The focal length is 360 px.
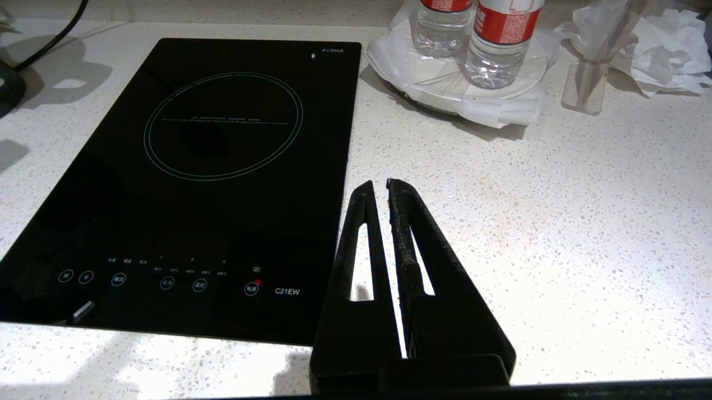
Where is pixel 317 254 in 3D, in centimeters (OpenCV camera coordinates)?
(-3.5, 4.7, 32.5)

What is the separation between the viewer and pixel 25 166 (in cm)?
40.2

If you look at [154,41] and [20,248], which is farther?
[154,41]

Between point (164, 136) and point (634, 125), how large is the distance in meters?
0.550

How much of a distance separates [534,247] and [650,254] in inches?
4.11

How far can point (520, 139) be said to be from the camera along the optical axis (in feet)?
1.342

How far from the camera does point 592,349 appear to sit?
11.01 inches

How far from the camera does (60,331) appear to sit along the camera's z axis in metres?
0.295

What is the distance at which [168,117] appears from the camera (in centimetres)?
43.5

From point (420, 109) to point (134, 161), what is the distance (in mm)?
333

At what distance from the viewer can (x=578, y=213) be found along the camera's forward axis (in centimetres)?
35.1

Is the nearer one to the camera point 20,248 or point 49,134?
point 20,248

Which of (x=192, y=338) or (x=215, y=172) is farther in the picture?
(x=215, y=172)

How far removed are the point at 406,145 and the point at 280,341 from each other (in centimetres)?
24.3

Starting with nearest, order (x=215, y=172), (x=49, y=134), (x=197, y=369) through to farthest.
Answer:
(x=197, y=369) < (x=215, y=172) < (x=49, y=134)

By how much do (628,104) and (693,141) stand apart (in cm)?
7.8

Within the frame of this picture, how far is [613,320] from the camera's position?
0.292 m

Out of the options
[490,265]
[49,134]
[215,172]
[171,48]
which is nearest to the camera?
[490,265]

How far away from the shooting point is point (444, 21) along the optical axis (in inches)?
16.38

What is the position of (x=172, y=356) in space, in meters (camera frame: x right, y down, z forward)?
(-0.144, 0.122, 0.283)

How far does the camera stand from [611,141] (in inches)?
15.95

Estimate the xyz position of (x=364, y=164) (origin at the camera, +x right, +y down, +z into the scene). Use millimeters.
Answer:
(9, -41, 391)

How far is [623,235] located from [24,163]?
0.633 metres
